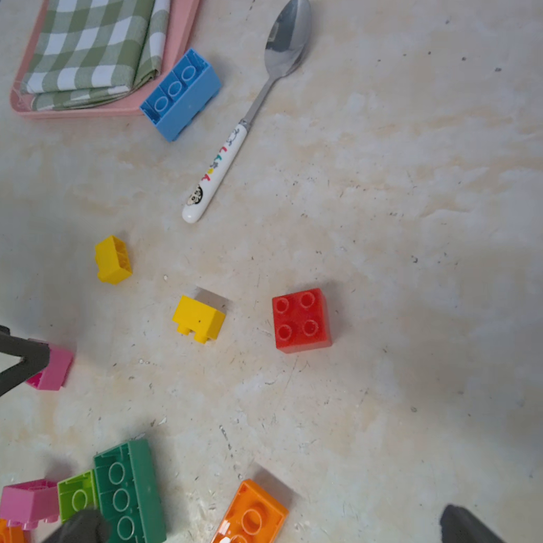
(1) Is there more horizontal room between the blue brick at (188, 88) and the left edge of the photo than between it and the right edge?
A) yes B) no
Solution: B
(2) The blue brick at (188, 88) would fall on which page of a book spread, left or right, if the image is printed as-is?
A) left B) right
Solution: A
